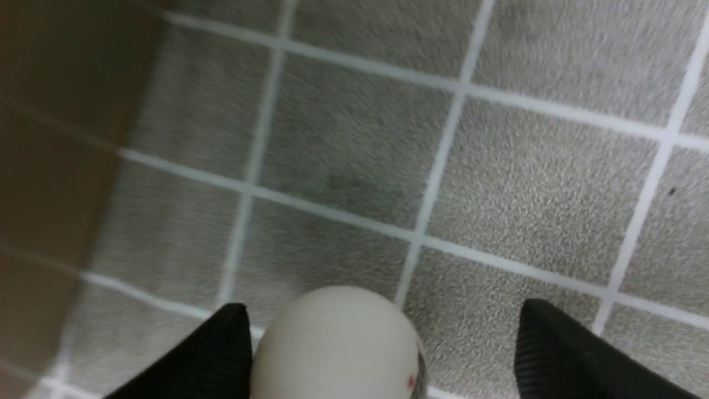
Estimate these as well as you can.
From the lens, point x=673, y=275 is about 0.126 m away.
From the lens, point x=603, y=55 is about 0.122 m away.
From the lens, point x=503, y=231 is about 0.132 m away.
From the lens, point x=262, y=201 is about 0.144 m away.
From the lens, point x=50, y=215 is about 0.149 m away.
